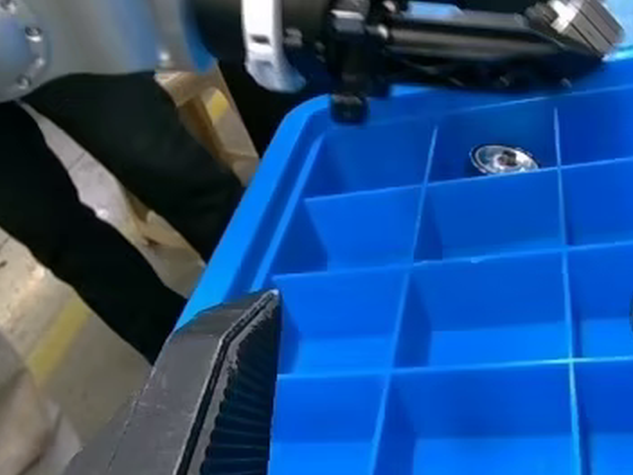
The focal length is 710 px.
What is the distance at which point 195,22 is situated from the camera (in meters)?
0.253

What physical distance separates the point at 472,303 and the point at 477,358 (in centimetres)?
1.9

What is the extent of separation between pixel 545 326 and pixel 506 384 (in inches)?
1.63

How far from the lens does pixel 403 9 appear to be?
0.817 feet

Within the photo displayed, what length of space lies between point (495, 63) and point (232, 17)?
90mm

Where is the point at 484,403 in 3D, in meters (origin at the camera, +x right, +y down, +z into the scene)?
(0.051, 0.050, 0.209)

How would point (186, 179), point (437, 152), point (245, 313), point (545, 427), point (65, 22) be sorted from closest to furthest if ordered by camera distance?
point (245, 313) < point (545, 427) < point (65, 22) < point (437, 152) < point (186, 179)

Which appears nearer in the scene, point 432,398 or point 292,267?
point 432,398

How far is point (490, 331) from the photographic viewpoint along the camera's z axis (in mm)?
244

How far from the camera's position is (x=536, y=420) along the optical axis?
20.7 centimetres

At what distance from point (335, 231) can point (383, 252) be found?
22mm

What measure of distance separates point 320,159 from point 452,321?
0.354ft

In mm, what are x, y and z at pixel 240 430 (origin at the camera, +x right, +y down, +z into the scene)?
(-8, 21, 78)

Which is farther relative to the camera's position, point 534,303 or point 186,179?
point 186,179

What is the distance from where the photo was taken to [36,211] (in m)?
1.012

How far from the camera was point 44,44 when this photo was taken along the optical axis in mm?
251

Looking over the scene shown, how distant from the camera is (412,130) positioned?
0.314m

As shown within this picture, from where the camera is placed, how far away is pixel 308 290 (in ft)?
0.847

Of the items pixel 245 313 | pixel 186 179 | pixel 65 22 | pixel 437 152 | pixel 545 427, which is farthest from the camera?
pixel 186 179

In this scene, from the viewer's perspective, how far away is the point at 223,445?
73mm

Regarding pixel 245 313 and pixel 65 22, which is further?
pixel 65 22

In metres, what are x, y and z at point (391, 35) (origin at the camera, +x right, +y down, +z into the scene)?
(0.025, -0.065, 0.230)

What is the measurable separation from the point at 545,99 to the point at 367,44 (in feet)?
0.319
